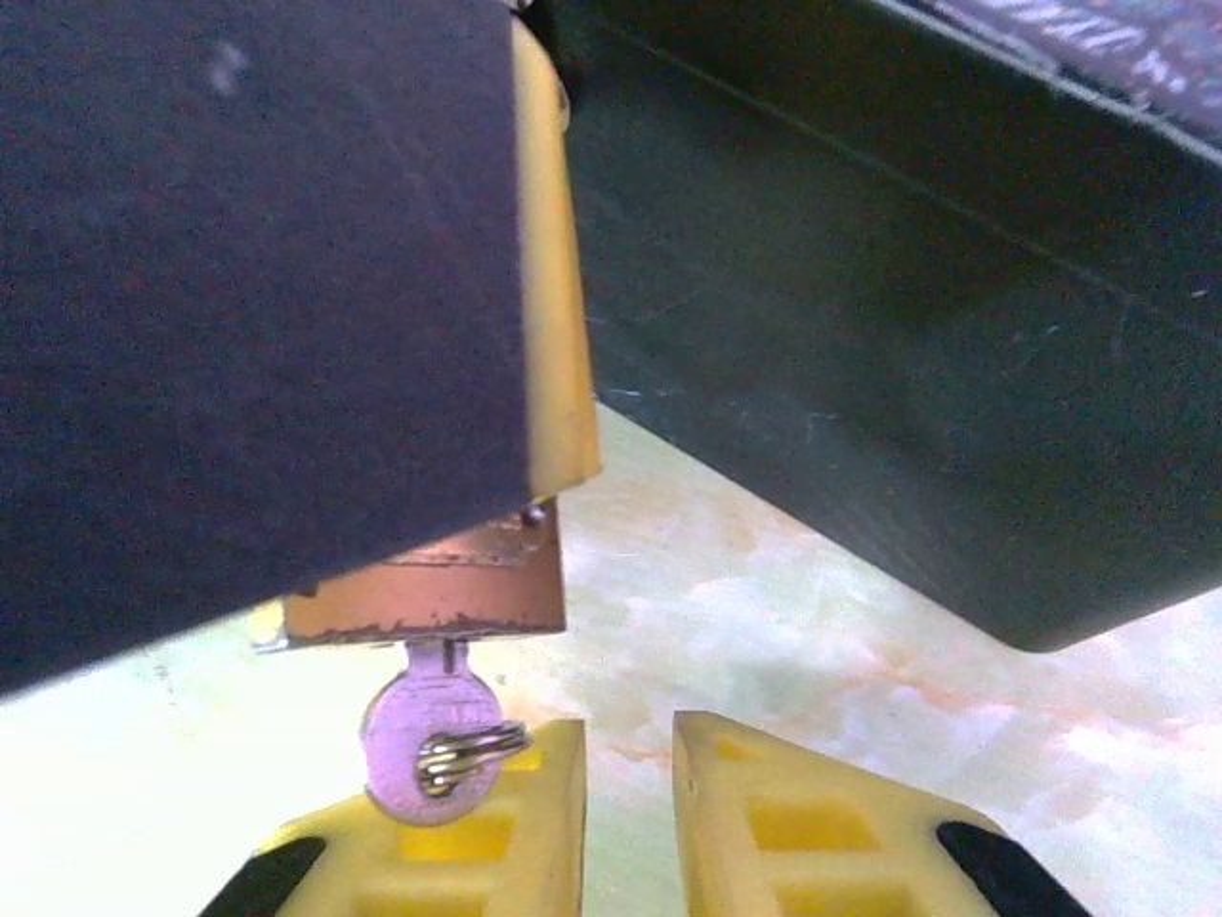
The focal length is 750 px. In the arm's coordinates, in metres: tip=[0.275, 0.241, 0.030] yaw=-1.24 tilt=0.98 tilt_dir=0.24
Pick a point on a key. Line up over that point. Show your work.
Key: pixel (424, 736)
Going straight down, the gripper lands at: (612, 775)
Error right in the picture ≈ -0.023 m
Error up in the picture ≈ -0.003 m
Picture right, in the arm's axes = (cos(yaw), sin(yaw)) = (cos(-1.24), sin(-1.24)) = (0.325, -0.946)
Picture up, in the arm's axes = (-sin(yaw), cos(yaw)) = (0.946, 0.325)
Move = error right × picture right + error up × picture up = -0.023 × (0.325, -0.946) + (-0.003) × (0.946, 0.325) = (-0.010, 0.021) m
New position = tip + move = (0.275, 0.241) + (-0.010, 0.021) = (0.265, 0.262) m
Length of the move = √((-0.010)² + 0.021²) = 0.023 m
Lined up to begin with (within 0.02 m)? 0.023 ≥ 0.02, so no
